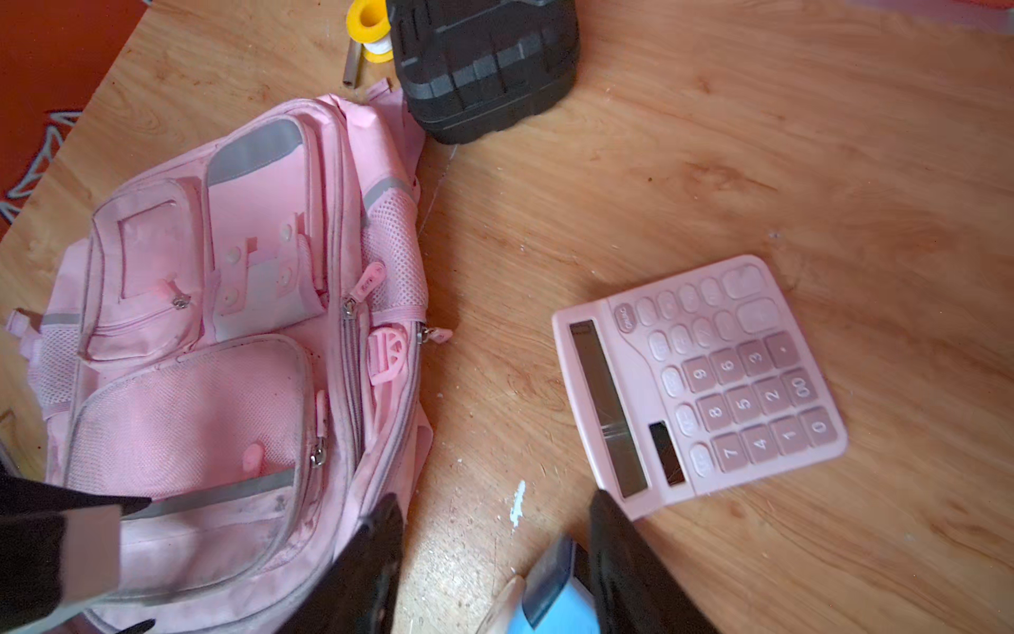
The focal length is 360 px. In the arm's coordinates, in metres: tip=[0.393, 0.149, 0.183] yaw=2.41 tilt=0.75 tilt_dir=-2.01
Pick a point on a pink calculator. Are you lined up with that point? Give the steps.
Pink calculator: pixel (700, 378)
Where the gripper would land, going straight down: (553, 441)
Offset right in the image ≈ 0.093 m
Offset up in the image ≈ 0.039 m
Image right, in the arm's axes = (cos(yaw), sin(yaw)) = (cos(2.41), sin(2.41)) = (-0.744, 0.668)
Image up, in the arm's axes = (-sin(yaw), cos(yaw)) = (-0.668, -0.744)
Move = offset right · image right + offset up · image up = 0.093 · (-0.744, 0.668) + 0.039 · (-0.668, -0.744) = (-0.095, 0.033) m
New position = tip + move = (0.393, 0.149) + (-0.095, 0.033) = (0.298, 0.182) m
Distance to move = √((-0.095)² + 0.033²) = 0.101 m
Lined up (within 0.02 m)? 0.101 ≥ 0.02, so no
